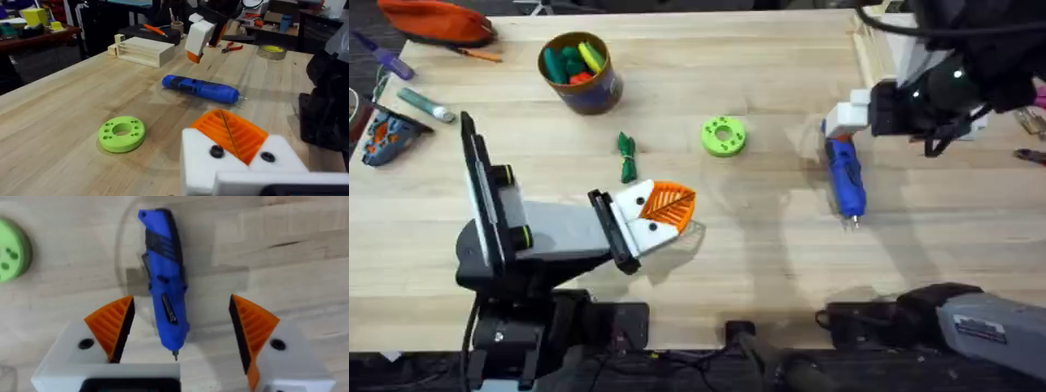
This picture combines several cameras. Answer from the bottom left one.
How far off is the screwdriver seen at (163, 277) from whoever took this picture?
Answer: Looks like 0.268m.
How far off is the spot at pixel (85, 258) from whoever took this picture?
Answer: Looks like 0.289m.
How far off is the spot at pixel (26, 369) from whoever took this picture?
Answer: Looks like 0.331m.
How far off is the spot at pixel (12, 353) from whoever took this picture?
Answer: Looks like 0.320m.
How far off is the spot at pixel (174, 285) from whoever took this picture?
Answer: Looks like 0.273m.
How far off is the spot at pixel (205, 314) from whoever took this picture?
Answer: Looks like 0.332m.
